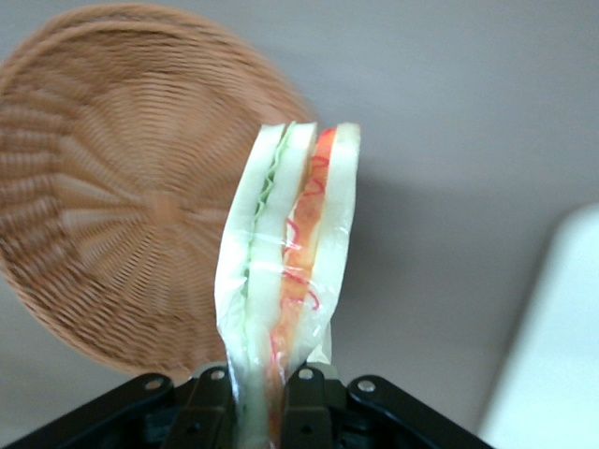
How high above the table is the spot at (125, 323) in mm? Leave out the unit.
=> 24
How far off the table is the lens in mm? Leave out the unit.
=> 306
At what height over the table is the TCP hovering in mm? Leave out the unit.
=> 164
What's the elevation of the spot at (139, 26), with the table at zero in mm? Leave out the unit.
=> 41
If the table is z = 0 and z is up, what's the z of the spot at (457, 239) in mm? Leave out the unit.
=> 0
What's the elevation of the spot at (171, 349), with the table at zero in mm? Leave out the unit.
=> 33
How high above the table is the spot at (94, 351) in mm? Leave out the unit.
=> 52
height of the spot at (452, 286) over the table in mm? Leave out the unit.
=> 0
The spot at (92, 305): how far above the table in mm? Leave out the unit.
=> 25
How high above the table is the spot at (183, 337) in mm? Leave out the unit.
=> 24
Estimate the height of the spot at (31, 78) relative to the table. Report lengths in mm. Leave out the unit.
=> 41
